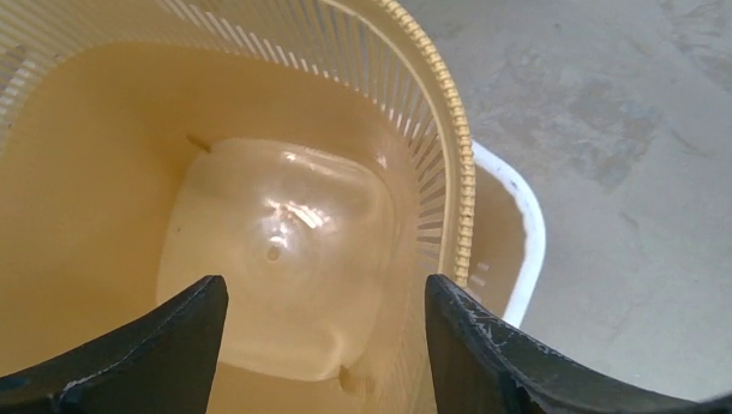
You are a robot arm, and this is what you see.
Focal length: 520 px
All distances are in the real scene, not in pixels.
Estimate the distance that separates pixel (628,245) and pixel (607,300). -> Around 4.9 cm.
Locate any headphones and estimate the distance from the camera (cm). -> I don't see the headphones anywhere in the frame.
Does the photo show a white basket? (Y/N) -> Y.
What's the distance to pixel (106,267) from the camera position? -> I'd say 31.9 cm.
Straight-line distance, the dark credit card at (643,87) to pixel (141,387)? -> I'd need a view that shows the dark credit card, and this one doesn't.
